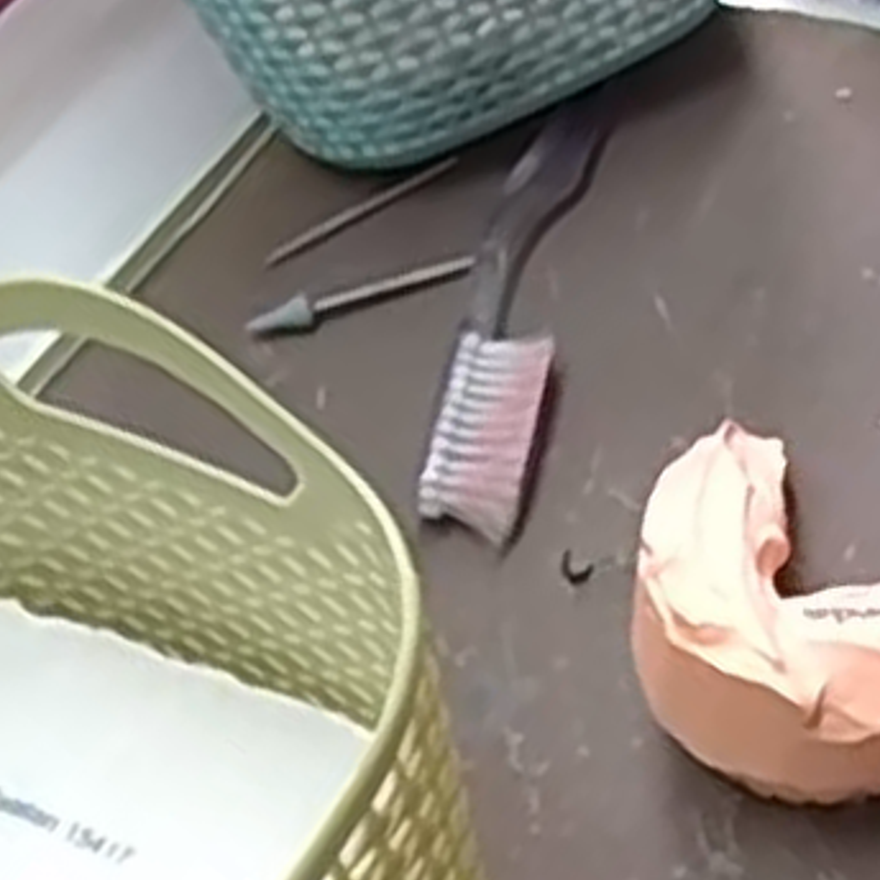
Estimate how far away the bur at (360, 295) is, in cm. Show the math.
Edge pixels: (247, 334), (469, 255)
Real span ~ 4.4 cm
Span in pixels = sqrt((469 - 247)**2 + (334 - 255)**2) = 236 px
Focal length ~ 1750 px
Depth = focal length * real span / span in pixels = 1750 * 4.4 / 236 = 32.6 cm
